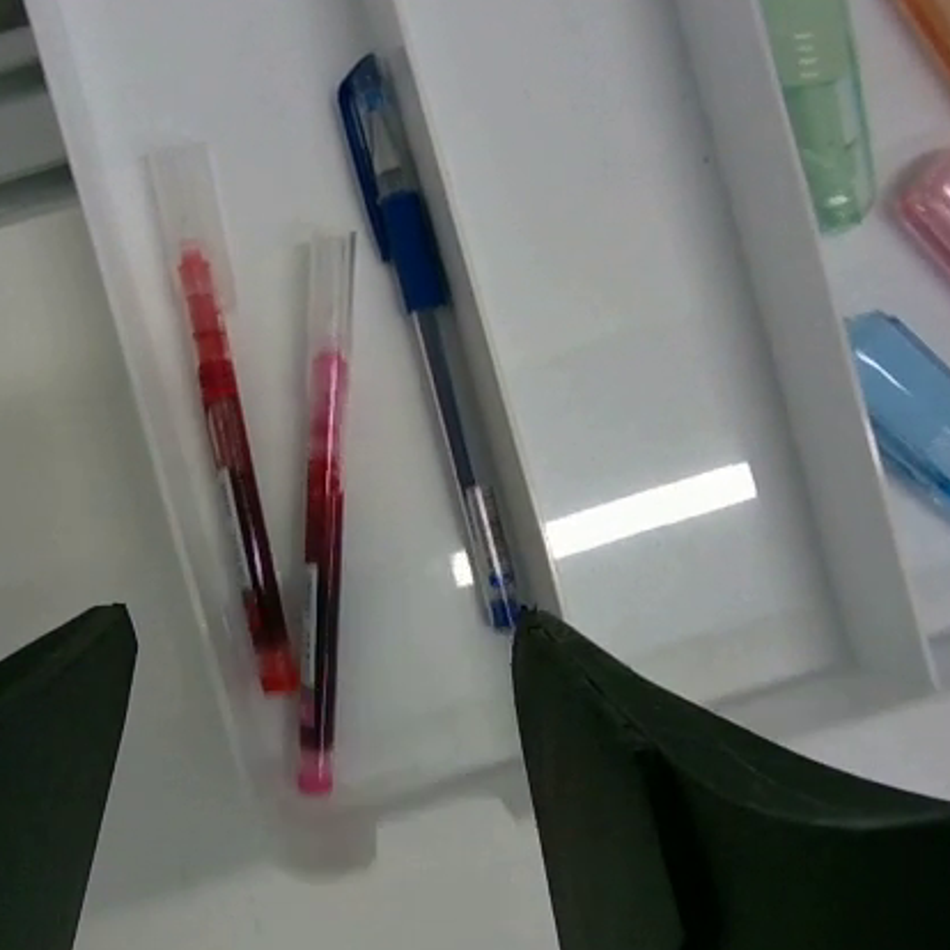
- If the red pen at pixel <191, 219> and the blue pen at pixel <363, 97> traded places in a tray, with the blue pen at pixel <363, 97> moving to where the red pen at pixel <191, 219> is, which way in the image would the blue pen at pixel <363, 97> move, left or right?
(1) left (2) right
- 1
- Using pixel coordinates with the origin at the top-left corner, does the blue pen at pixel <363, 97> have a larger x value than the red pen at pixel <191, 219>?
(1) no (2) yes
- 2
